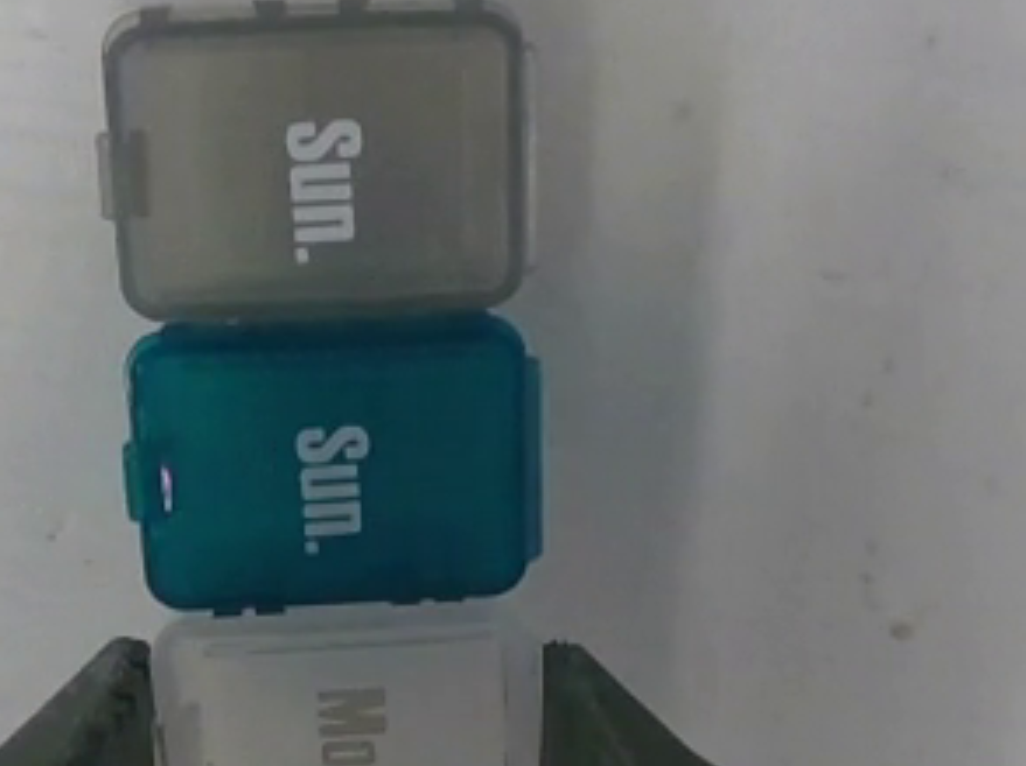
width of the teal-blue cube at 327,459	2.7 cm
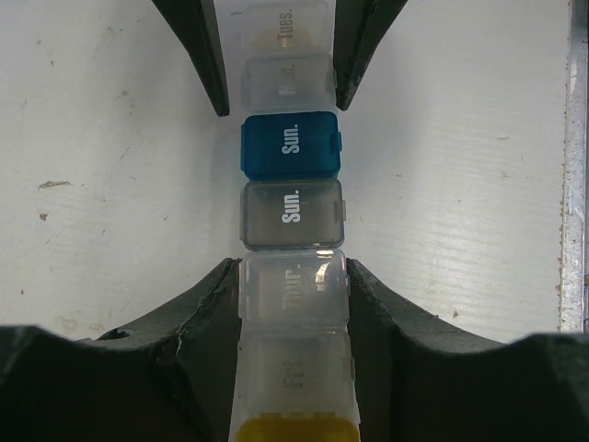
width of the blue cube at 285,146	2.7 cm
